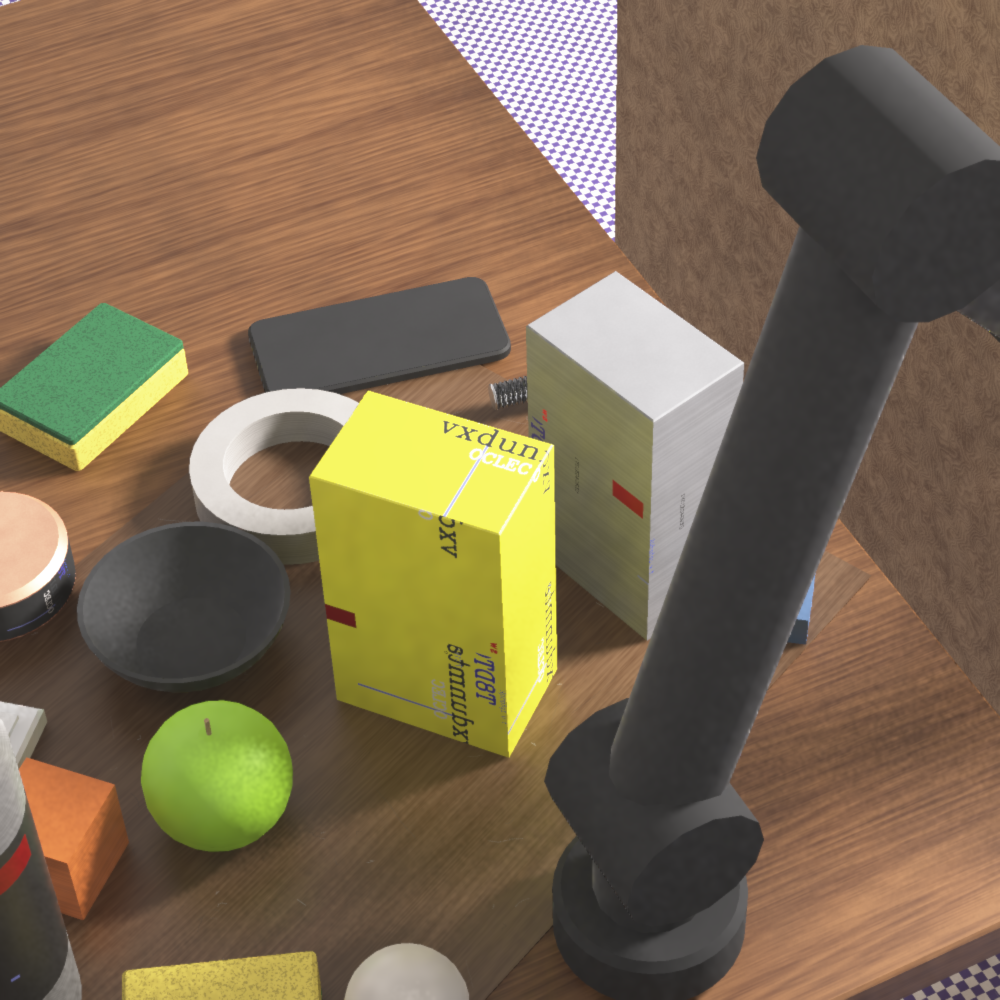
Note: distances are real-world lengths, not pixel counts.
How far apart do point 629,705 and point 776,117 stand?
283 millimetres

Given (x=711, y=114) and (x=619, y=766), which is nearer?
(x=619, y=766)

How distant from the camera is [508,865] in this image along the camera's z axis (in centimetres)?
113.5

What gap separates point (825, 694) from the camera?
120.3cm

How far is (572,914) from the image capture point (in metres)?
1.074

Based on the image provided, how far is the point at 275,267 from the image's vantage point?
1.443m

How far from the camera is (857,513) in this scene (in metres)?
1.828

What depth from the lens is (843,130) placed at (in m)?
0.813

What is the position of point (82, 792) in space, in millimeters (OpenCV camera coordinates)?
(-199, 139, 1113)

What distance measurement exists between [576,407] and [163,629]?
0.843 feet

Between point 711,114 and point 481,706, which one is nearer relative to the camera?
point 481,706

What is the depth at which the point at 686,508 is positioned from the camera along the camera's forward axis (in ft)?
3.865

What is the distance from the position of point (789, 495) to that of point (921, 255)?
0.406 feet

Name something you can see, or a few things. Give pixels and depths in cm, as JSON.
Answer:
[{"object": "phone", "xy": [381, 338], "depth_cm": 138.3}, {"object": "bowl", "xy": [184, 605], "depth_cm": 124.9}]

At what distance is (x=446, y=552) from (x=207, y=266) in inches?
16.94

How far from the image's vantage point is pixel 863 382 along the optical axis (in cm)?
86.1

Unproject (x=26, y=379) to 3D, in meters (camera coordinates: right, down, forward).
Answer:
(-0.272, -0.069, 1.341)

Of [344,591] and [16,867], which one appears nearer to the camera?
[16,867]
